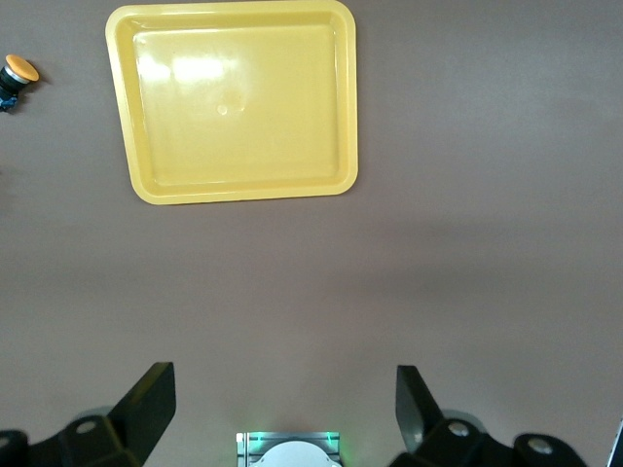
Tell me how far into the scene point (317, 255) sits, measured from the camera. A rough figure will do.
~25 in
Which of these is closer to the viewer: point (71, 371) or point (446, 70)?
point (446, 70)
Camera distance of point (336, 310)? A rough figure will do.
~26 in
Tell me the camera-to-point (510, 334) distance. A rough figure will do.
~27 in
